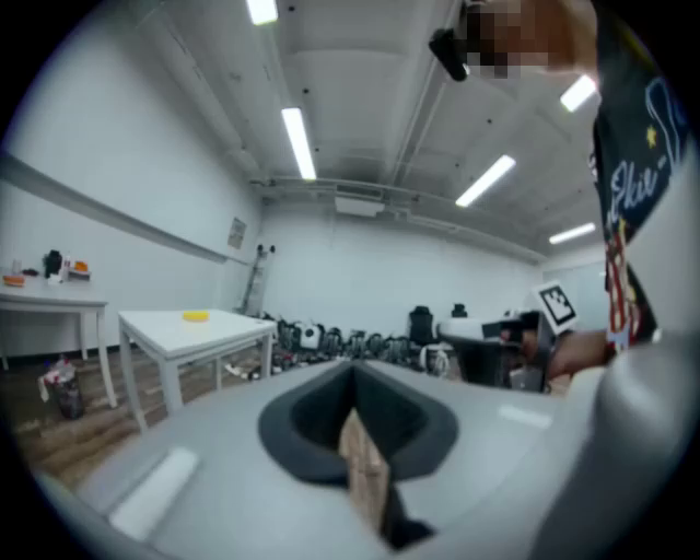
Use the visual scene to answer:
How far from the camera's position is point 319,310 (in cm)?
347.6

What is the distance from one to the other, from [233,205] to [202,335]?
3.067 metres

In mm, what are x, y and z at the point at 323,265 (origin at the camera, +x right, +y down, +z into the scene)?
(-637, -309, 3598)

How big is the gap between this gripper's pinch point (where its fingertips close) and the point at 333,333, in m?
2.876

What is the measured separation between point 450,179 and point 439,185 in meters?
0.291

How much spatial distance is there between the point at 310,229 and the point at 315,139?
6.227 ft

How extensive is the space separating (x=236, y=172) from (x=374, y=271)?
3.449 m

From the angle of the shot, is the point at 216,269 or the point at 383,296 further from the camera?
the point at 383,296

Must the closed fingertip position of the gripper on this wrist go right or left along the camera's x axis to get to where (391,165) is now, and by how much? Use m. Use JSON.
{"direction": "right", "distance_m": 0.691}

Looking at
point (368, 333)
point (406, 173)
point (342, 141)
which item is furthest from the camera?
point (368, 333)

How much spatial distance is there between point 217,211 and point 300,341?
2667mm

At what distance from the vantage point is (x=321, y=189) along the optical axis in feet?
10.437

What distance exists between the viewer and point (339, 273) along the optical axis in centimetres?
358.7

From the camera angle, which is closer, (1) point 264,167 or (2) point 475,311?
(1) point 264,167

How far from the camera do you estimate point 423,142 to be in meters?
2.192

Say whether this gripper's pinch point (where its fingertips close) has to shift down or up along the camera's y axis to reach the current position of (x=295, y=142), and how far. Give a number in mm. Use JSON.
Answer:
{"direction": "up", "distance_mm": 1815}

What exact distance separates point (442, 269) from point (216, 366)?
4319 mm

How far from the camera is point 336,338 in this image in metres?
2.691

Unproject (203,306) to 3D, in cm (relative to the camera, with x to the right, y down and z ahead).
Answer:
(-257.7, 48.2, 228.8)

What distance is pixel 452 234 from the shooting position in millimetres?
3804

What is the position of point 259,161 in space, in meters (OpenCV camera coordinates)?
(-1.682, -2.155, 2.401)

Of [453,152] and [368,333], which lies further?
[368,333]

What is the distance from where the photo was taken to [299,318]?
3.435 m

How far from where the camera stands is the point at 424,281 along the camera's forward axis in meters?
3.630

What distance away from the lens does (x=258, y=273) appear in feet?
11.416

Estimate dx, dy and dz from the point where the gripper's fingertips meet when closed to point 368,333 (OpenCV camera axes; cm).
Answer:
(33.7, 111.3, 334.6)

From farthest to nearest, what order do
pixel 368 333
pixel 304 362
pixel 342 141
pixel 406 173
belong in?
pixel 368 333 → pixel 406 173 → pixel 342 141 → pixel 304 362
